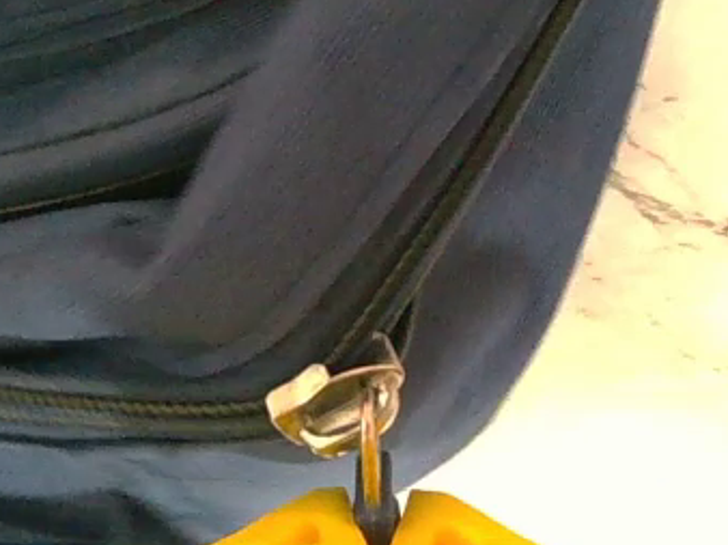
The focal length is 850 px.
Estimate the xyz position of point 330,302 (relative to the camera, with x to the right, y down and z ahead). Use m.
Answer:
(-0.004, 0.003, 0.094)

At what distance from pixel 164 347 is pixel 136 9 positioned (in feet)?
0.170

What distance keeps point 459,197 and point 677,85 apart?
9.6 cm

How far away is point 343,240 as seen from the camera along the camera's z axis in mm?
91

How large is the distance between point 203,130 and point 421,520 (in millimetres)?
62

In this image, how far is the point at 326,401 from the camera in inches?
3.71

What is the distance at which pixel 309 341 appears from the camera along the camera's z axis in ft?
0.313

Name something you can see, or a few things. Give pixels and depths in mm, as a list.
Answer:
- metal slider (330, 408): 95 mm

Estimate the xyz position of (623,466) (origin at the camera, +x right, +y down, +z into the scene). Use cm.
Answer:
(5.0, 3.7, 16.3)

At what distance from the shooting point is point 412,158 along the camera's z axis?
8.8cm

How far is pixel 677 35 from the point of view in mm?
168

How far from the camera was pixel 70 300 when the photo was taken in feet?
0.340

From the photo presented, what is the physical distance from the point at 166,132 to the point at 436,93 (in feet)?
0.156

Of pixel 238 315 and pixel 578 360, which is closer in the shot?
pixel 238 315

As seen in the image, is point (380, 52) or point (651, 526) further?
point (651, 526)

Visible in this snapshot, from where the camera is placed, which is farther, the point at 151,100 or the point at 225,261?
the point at 151,100

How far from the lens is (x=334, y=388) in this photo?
0.094m

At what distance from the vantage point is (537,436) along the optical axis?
0.169 m
